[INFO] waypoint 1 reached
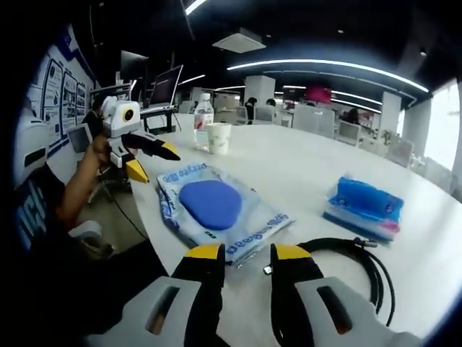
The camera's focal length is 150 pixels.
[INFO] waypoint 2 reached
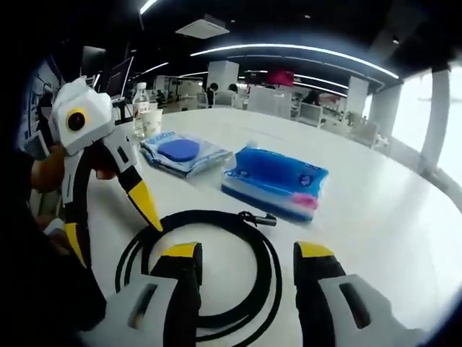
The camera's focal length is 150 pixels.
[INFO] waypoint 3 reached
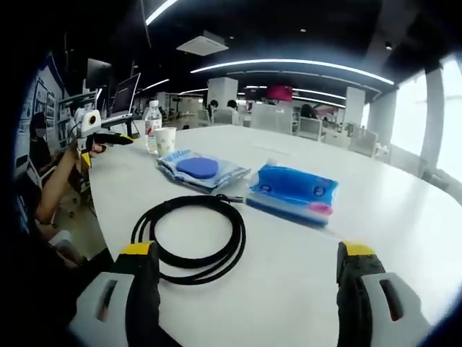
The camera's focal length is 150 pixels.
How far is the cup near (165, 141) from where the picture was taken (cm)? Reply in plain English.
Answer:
Looking through the camera, the cup near (165, 141) is about 39.9 cm away.
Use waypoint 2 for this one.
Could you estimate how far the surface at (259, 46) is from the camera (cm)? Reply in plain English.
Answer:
The estimated depth of the surface at (259, 46) from the camera is 303.9 cm.
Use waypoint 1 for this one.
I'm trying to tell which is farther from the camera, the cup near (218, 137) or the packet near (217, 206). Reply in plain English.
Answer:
Of the cup near (218, 137) and the packet near (217, 206), the one farther from the camera is the cup.
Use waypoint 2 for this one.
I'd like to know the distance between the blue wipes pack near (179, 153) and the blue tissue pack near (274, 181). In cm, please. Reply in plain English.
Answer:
The direct distance between the blue wipes pack near (179, 153) and the blue tissue pack near (274, 181) works out to 18.8 cm.
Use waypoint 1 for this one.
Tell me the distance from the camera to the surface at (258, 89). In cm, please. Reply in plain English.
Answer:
The surface at (258, 89) lies at roughly 439.8 cm from the camera.
